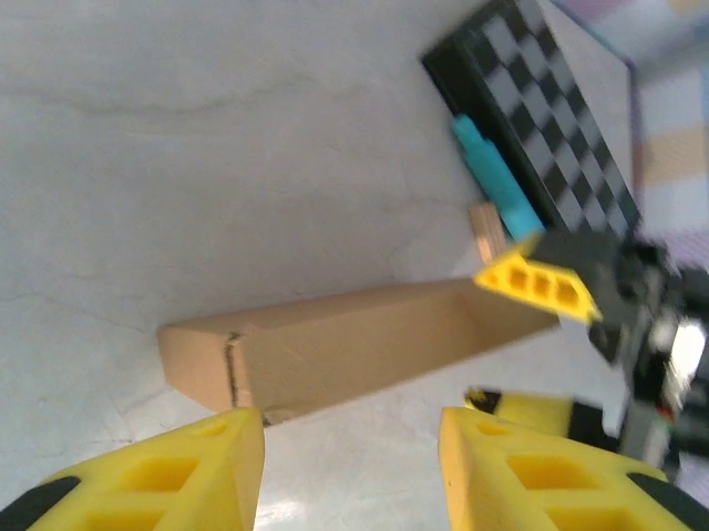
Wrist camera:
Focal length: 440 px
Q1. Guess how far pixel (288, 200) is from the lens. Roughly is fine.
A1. 0.34 m

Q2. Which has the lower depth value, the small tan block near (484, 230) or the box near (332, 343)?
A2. the box

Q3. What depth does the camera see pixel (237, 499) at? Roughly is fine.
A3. 0.07 m

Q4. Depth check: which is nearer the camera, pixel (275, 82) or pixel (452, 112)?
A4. pixel (275, 82)

